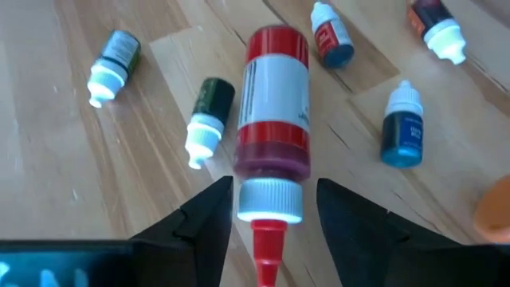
Cam view up-or-down from the tool axis for the red bottle @ column 275, row 104: up
remaining stroke from the jaw tips to the red bottle @ column 275, row 104 (metres): 0.007
range to the white collar @ column 269, row 199 from gripper tips (metres): 0.020
hand lateral shift for the red bottle @ column 275, row 104 (metres; count left as positive): +0.003
